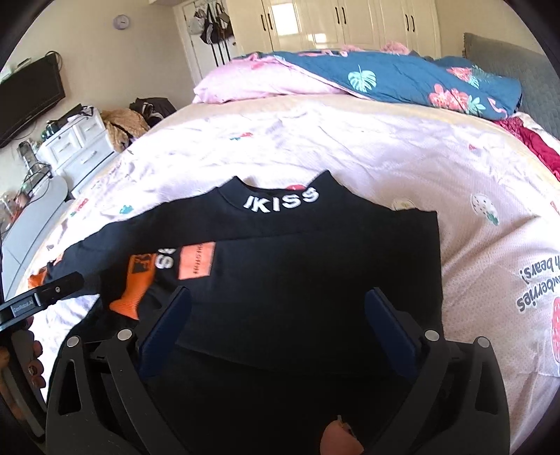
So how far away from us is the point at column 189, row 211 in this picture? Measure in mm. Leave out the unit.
284
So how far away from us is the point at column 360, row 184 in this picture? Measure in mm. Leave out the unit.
284
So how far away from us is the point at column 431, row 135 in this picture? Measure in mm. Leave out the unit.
345
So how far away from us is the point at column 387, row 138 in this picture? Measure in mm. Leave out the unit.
354
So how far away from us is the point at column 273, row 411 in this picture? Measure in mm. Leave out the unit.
112
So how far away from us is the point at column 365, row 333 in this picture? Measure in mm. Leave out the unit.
142
